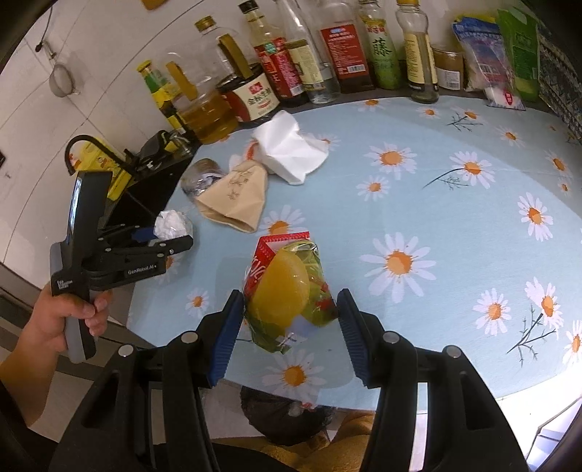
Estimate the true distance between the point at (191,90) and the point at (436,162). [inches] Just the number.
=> 17.1
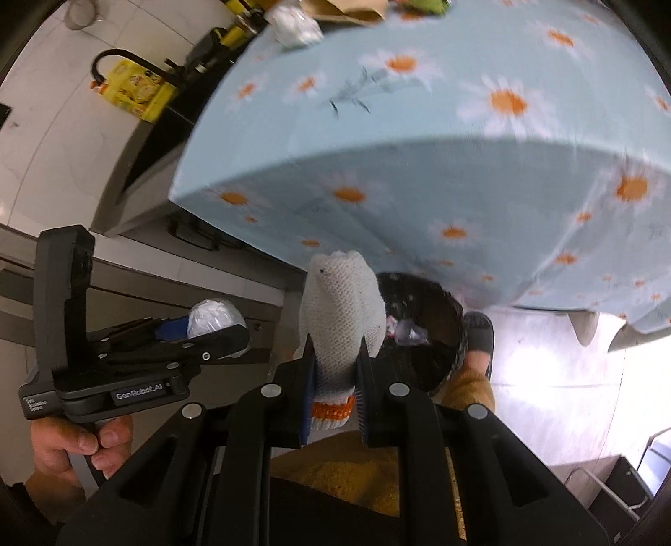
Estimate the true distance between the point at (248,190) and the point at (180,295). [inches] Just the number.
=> 27.4
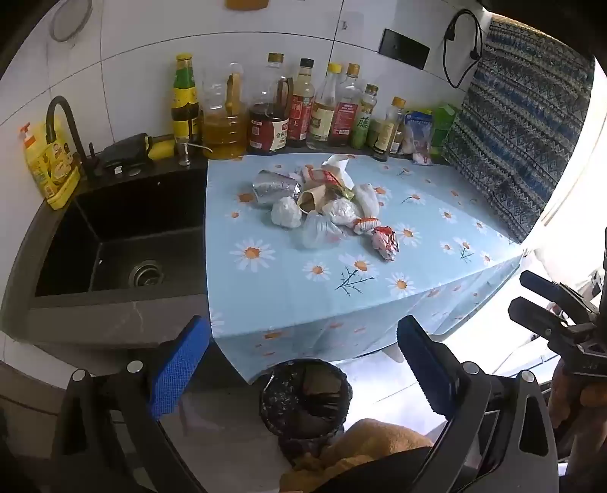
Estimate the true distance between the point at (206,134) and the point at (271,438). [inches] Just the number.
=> 45.5
